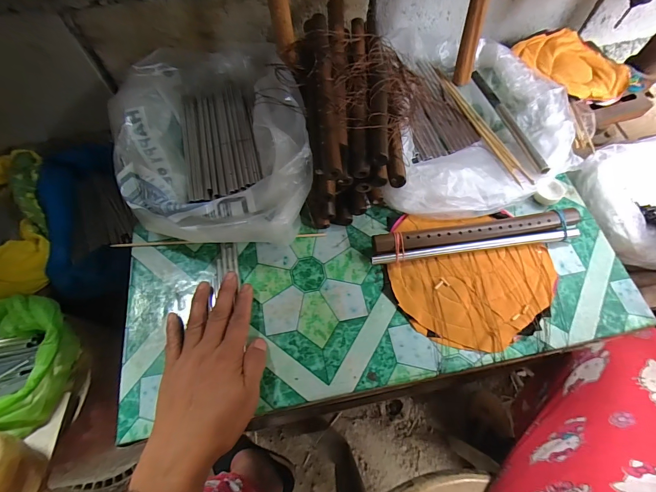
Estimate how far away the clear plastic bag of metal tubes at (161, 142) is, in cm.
41.9
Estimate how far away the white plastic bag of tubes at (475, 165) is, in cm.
44.5
